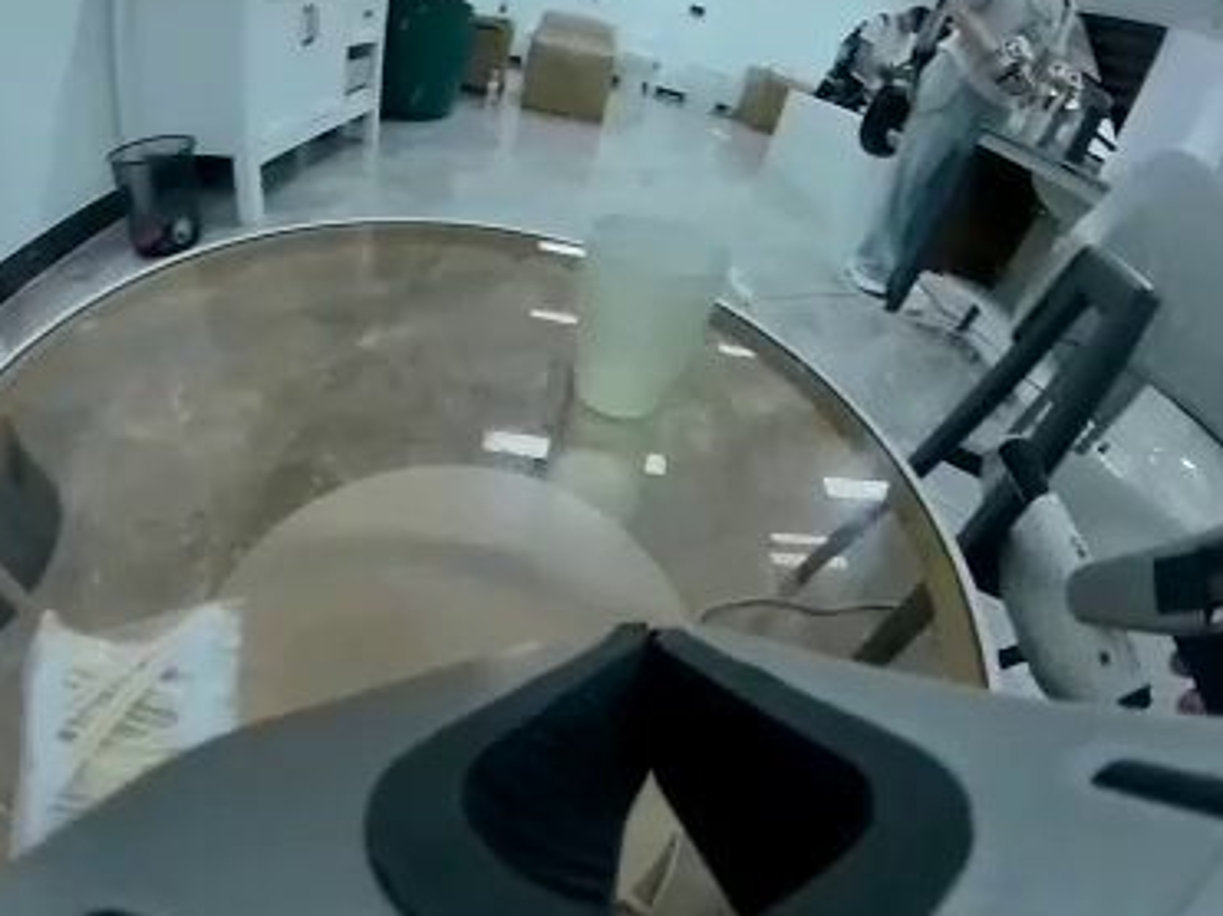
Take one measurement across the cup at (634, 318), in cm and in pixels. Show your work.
Real size ≈ 6.9 cm
Edge pixels: (577, 310), (708, 329)
Size in pixels = √((708 - 577)² + (329 - 310)²) = 132 px
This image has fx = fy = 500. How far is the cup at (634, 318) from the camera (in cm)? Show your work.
Depth = focal length · real size / size in pixels = 500 · 6.9 / 132 = 26.1 cm
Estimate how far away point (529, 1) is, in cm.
446.9
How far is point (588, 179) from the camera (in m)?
2.07
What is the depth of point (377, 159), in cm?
174.7
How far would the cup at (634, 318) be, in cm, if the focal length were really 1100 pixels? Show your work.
Depth = focal length · real size / size in pixels = 1100 · 6.9 / 132 = 57.5 cm
